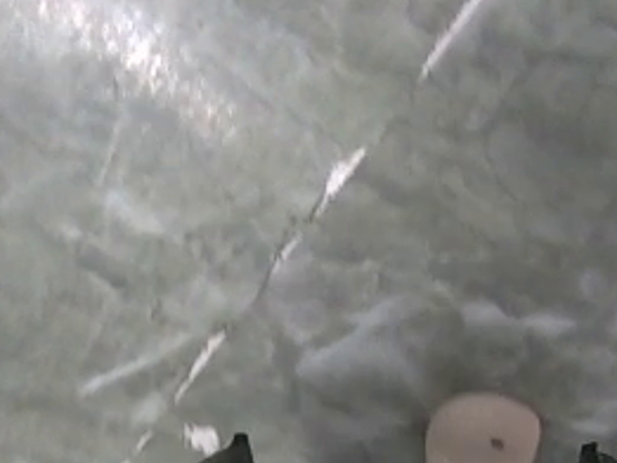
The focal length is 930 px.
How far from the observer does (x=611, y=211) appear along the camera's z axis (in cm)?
14.2

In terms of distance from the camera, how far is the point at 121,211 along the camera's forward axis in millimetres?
158

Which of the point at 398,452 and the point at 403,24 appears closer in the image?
the point at 403,24

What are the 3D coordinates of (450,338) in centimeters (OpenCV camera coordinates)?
(2.4, 1.8, 15.4)

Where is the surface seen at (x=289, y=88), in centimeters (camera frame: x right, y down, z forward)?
(-0.2, -2.1, 14.6)

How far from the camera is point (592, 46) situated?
0.135 meters

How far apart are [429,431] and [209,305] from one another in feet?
0.142

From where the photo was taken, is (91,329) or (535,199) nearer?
(535,199)

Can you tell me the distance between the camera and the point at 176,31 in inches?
5.79

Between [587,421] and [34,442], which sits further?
[34,442]

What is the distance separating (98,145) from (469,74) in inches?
2.34

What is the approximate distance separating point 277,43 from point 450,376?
60mm

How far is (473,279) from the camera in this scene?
15.0cm

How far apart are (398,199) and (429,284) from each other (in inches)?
0.59

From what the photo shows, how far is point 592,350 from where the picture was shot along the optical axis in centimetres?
14.9

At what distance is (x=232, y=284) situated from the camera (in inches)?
6.23

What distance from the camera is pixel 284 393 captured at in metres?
0.163

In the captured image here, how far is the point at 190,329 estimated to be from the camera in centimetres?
16.3

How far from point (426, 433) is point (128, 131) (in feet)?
0.229

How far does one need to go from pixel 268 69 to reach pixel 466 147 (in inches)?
1.26

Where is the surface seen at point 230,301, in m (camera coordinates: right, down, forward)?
(-0.013, 0.012, 0.159)
